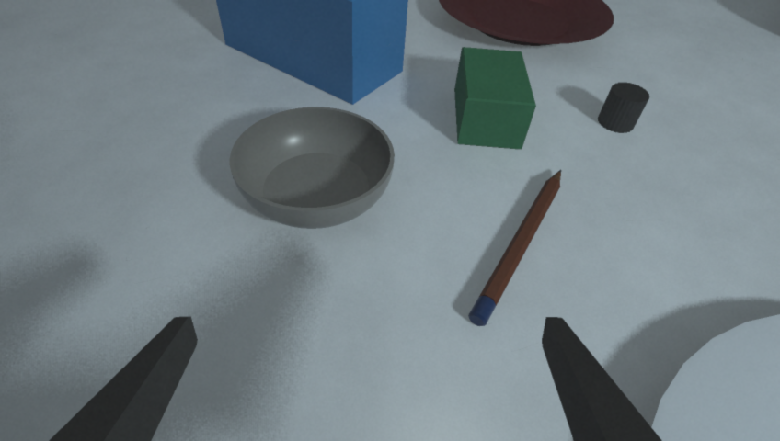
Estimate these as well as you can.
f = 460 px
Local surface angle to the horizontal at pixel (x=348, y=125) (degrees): 79
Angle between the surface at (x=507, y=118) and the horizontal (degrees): 90
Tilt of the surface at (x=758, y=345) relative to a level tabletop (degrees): 11
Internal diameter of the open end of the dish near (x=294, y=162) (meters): 0.080
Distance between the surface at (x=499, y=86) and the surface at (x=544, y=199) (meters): 0.078
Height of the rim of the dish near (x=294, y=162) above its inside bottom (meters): 0.024
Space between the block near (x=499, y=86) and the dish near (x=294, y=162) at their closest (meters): 0.054
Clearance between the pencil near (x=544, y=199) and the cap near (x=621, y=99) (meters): 0.068
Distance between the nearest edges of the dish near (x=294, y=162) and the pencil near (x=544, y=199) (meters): 0.067
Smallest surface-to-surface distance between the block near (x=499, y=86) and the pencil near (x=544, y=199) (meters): 0.029
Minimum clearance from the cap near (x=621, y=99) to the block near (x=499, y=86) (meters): 0.059
